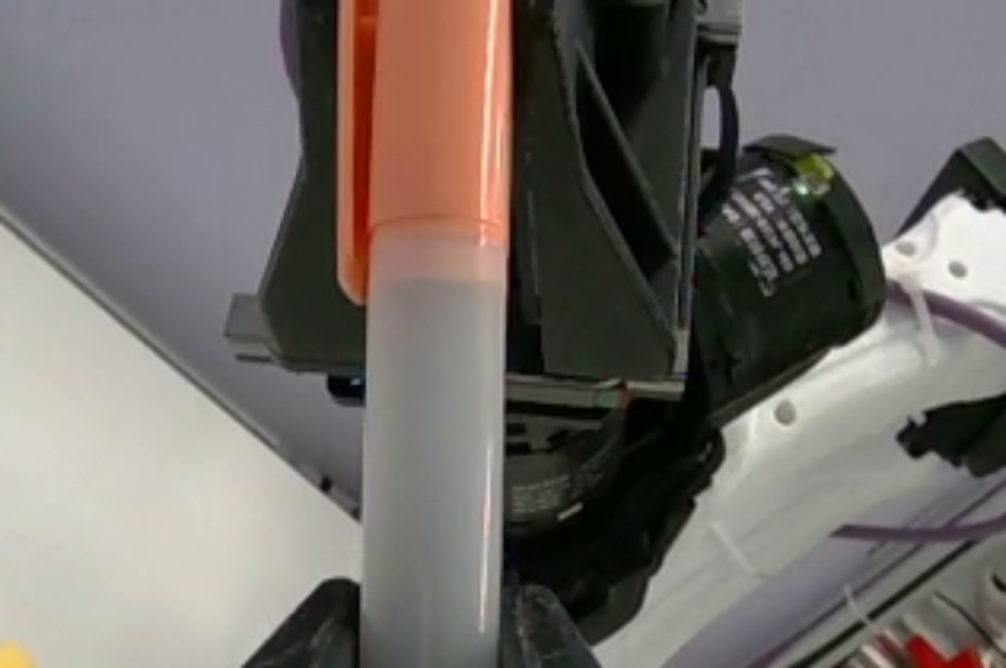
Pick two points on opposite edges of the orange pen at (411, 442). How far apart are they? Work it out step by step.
True size ≈ 1.4 cm
Endpoints: (363, 442), (500, 444)
Size in pixels = sqrt((500 - 363)^2 + (444 - 442)^2) = 137 px
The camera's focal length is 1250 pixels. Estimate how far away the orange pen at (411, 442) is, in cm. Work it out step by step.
Distance from the camera = focal length * true size / size in pixels = 1250 * 1.4 / 137 = 12.8 cm
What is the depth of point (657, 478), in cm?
33.8
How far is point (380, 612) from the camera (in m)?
0.124
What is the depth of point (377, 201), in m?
0.128
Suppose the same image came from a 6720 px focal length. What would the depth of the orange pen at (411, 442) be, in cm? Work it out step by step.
Distance from the camera = focal length * true size / size in pixels = 6720 * 1.4 / 137 = 68.7 cm
